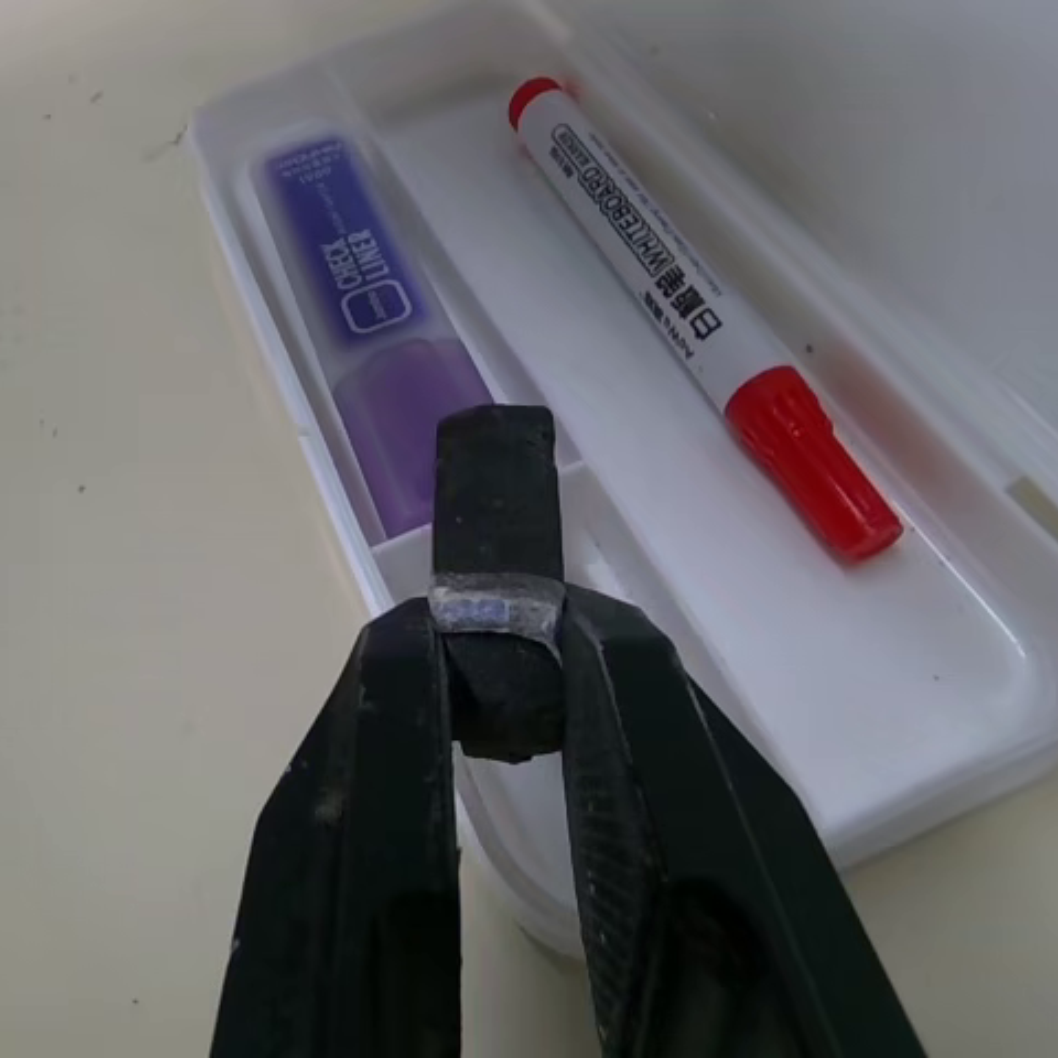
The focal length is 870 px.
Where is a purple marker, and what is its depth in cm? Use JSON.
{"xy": [400, 369], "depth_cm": 15.2}
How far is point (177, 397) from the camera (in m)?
0.18
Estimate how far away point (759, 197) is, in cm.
17.0
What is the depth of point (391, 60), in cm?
21.2
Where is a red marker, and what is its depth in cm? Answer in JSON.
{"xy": [737, 362], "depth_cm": 14.6}
